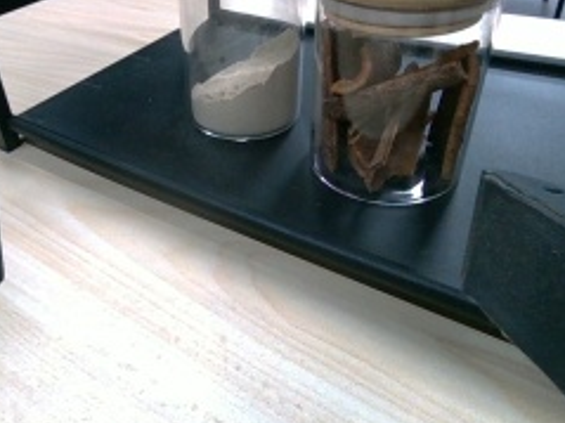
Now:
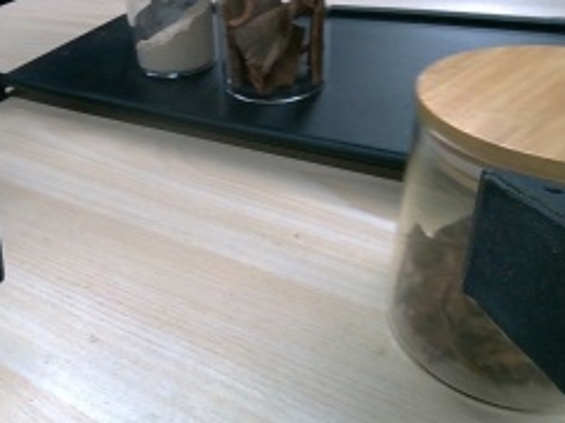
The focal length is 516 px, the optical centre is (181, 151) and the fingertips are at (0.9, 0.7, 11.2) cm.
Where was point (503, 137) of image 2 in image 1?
out of view
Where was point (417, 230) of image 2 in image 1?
out of view
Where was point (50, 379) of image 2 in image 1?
out of view
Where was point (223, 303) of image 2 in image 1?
out of view
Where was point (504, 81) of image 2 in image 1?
out of view
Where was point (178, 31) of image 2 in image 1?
[251, 83]
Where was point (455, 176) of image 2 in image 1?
out of view
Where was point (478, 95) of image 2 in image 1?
out of view
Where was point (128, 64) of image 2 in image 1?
[179, 113]
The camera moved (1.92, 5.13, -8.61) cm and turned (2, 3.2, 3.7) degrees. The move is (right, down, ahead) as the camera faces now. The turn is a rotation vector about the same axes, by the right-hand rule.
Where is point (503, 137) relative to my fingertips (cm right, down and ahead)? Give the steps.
Match in image 1: out of view, so can't triangulate
Depth ≈ 11.0 cm
Right of the camera = (x - centre x) × depth / focal length = (503 - 181) × 11.0 / 516 = 6.9 cm
Down from the camera = (y - centre y) × depth / focal length = (137 - 151) × 11.0 / 516 = -0.3 cm
Offset = (right, down, depth) - fingertips = (6.9, -0.3, 11.0) - (0.9, 0.7, 11.2) = (6.0, -1.0, -0.2) cm
Would the fingertips close on that exact spot? no
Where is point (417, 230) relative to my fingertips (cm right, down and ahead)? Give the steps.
Match in image 1: out of view, so can't triangulate
Depth ≈ 14.2 cm
Right of the camera = (x - centre x) × depth / focal length = (417 - 181) × 14.2 / 516 = 6.5 cm
Down from the camera = (y - centre y) × depth / focal length = (230 - 151) × 14.2 / 516 = 2.2 cm
Offset = (right, down, depth) - fingertips = (6.5, 2.2, 14.2) - (0.9, 0.7, 11.2) = (5.6, 1.5, 3.0) cm
Would the fingertips close on that exact spot? no
